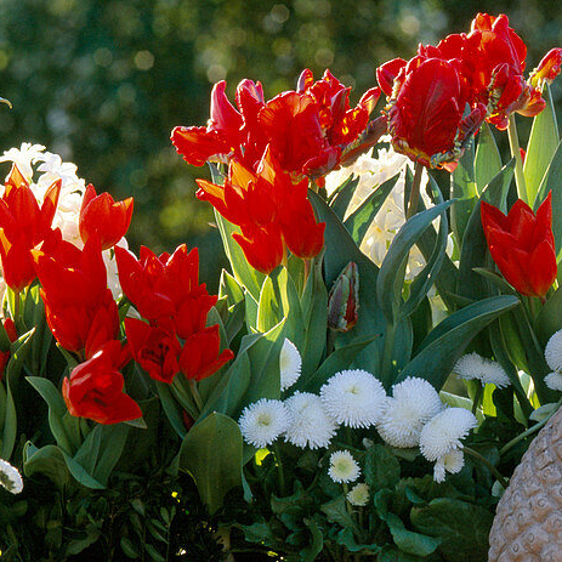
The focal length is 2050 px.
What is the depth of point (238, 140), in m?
1.325
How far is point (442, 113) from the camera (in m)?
1.275
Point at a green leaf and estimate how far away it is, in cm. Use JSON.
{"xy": [454, 338], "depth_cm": 132.1}
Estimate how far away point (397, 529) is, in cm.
125.3
